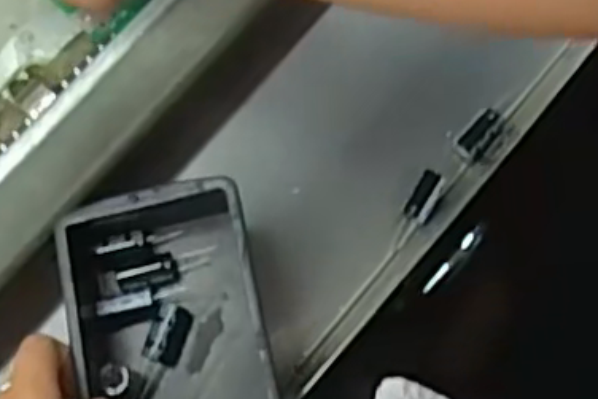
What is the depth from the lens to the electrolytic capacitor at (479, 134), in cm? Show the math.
Opposite edges: (499, 112), (462, 153)
True size parallel to the image plane ≈ 3.3 cm
Size in pixels = √((499 − 462)² + (153 − 112)²) = 55 px
Focal length ≈ 910 px
Distance = focal length × true size / size in pixels = 910 × 3.3 / 55 = 54.6 cm
